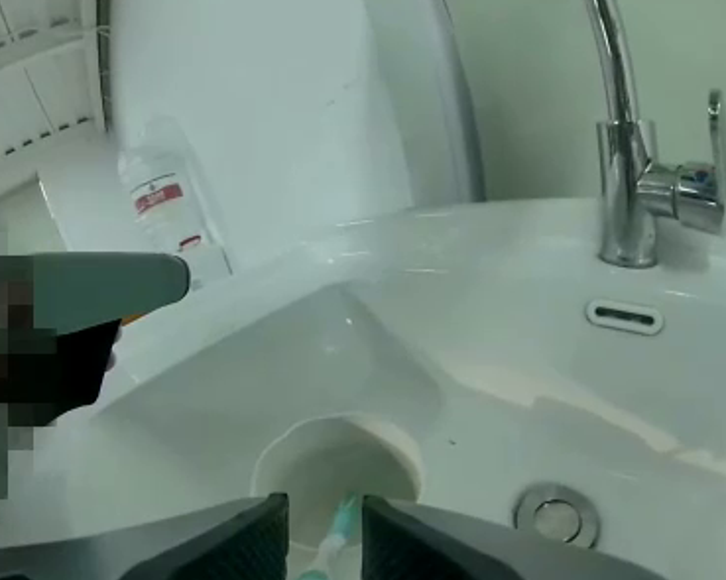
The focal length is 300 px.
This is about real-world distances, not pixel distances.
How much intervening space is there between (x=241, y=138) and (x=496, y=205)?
64.1 cm

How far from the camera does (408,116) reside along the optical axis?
0.376 m

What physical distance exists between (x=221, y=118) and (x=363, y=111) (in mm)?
544

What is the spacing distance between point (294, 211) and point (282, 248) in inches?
5.39

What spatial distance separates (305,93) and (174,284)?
0.471 metres

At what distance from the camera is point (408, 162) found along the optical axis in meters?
0.384

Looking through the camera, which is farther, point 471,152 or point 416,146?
point 471,152

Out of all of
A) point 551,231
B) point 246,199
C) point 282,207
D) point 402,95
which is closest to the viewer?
point 551,231

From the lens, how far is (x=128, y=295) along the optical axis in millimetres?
106

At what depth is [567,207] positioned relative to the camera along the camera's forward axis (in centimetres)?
26.1

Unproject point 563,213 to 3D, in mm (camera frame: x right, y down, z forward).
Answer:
(189, -77, 262)

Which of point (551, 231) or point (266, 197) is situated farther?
point (266, 197)

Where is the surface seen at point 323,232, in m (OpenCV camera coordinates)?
(-0.071, -0.106, 0.551)

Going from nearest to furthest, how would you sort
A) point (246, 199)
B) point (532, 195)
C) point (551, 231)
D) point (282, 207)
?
1. point (551, 231)
2. point (532, 195)
3. point (282, 207)
4. point (246, 199)

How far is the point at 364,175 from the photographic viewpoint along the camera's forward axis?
44.6 centimetres

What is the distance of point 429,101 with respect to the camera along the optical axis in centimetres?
39.7

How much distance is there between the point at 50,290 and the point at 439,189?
434 millimetres

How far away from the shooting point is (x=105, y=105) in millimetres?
2509

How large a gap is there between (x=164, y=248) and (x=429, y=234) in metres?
1.181

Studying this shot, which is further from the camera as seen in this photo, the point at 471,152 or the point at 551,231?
the point at 471,152

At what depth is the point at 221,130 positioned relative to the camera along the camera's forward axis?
749 mm

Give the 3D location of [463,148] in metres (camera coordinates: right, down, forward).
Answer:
(0.155, -0.220, 0.449)

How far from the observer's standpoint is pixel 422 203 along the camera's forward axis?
40.3 centimetres
